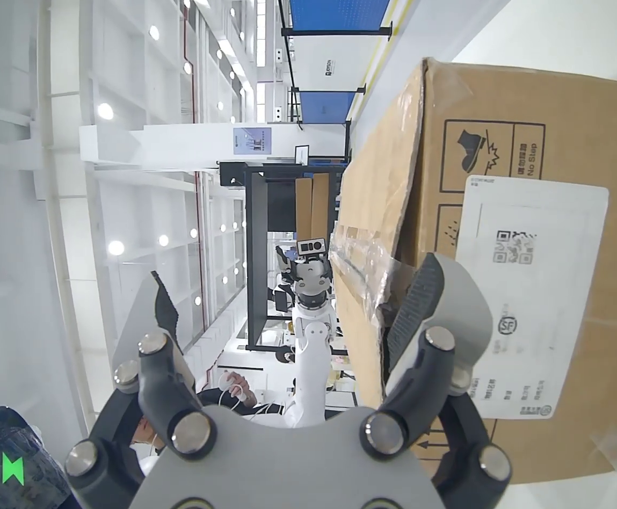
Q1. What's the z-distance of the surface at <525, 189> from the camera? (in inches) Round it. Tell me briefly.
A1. 5 inches.

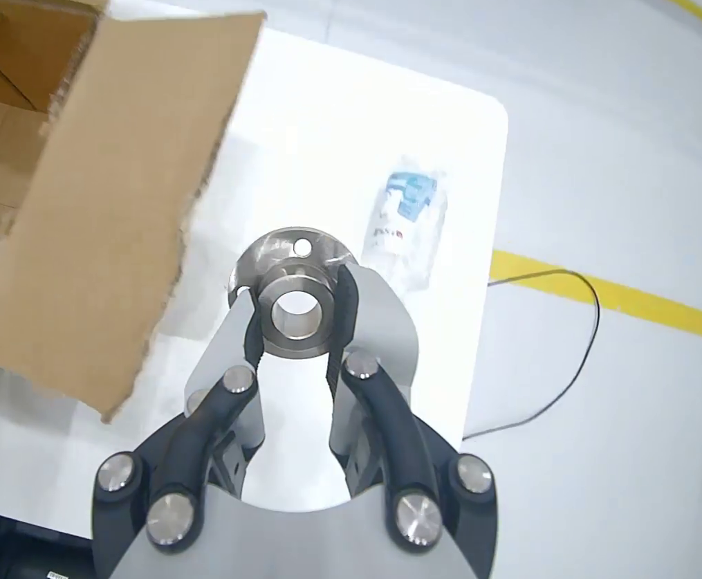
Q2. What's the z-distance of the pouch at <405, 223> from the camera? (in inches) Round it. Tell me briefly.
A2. 13 inches.

